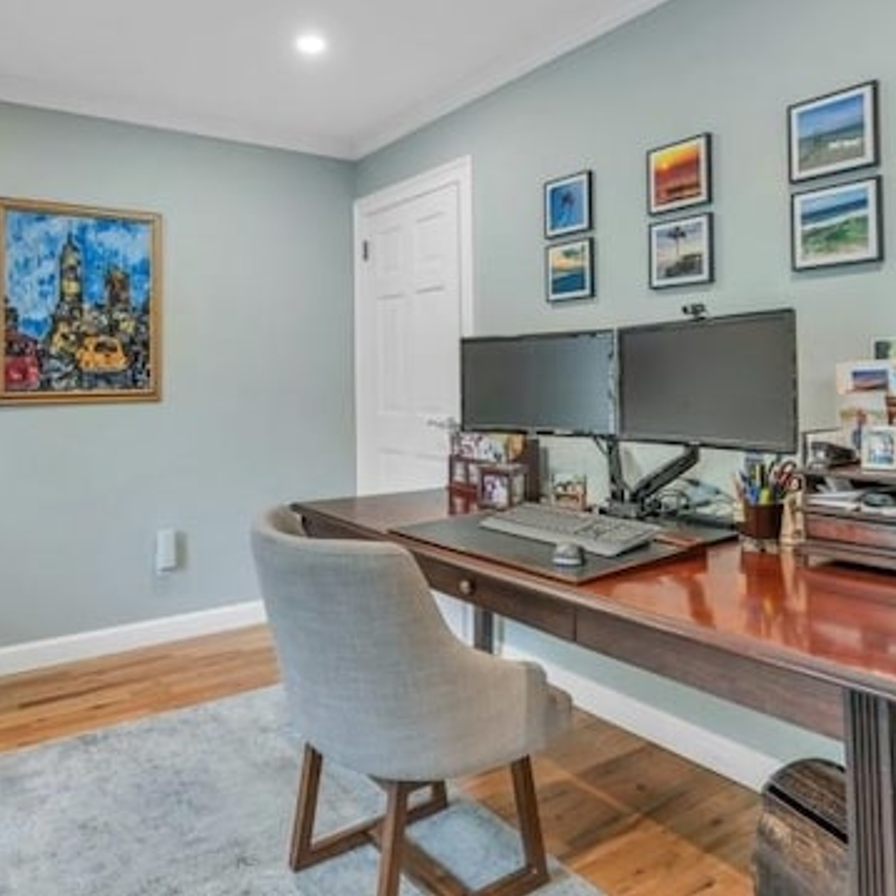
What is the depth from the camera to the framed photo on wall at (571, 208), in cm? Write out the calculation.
Edges: (568, 174), (568, 235)
Actual size across the view: about 21.3 cm
Size in the image = 235 - 174 = 61 px
Focal length: about 770 px
Distance = focal length * actual size / size in the image = 770 * 21.3 / 61 = 268.9 cm
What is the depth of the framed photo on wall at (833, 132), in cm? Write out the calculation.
Edges: (877, 81), (790, 183)
Actual size across the view: about 33.5 cm
Size in the image = sqrt((877 - 790)^2 + (183 - 81)^2) = 134 px
Distance = focal length * actual size / size in the image = 770 * 33.5 / 134 = 192.5 cm
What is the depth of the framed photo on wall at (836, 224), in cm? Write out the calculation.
Edges: (839, 182), (839, 268)
Actual size across the view: about 21.4 cm
Size in the image = 268 - 182 = 86 px
Distance = focal length * actual size / size in the image = 770 * 21.4 / 86 = 191.6 cm
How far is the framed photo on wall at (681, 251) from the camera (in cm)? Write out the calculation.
Edges: (679, 216), (679, 287)
Actual size across the view: about 21.4 cm
Size in the image = 287 - 216 = 71 px
Distance = focal length * actual size / size in the image = 770 * 21.4 / 71 = 232.1 cm
